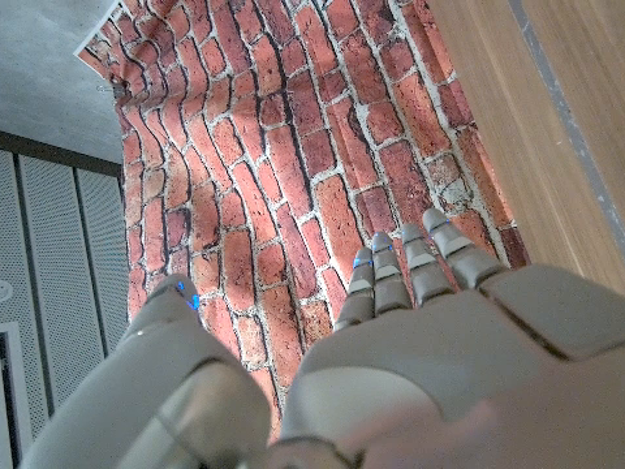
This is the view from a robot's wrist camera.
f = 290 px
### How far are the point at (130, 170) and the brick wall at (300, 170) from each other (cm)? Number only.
57.7

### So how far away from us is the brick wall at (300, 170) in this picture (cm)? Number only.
58.7

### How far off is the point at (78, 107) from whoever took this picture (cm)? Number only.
130.6

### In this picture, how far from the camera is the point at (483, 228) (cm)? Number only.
45.8

